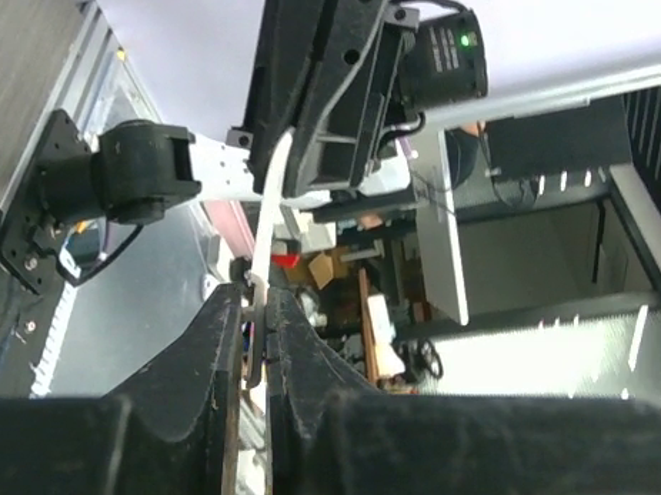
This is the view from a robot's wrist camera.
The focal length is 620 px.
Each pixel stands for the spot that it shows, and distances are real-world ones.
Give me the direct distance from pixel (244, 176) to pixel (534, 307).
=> approx. 4.078 metres
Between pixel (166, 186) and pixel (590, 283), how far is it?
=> approx. 4.383 metres
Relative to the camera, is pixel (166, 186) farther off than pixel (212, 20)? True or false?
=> false
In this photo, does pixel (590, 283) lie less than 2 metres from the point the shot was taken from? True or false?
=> false
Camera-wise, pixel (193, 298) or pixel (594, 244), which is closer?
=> pixel (193, 298)
